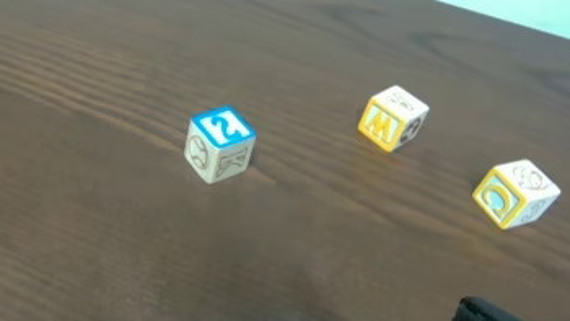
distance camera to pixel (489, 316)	9.1 centimetres
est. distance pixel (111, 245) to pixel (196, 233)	4.6 centimetres
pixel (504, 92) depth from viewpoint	48.4 centimetres
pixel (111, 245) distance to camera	26.6 centimetres
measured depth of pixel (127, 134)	32.5 centimetres
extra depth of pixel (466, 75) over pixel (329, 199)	15.6 centimetres
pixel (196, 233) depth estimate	28.7 centimetres
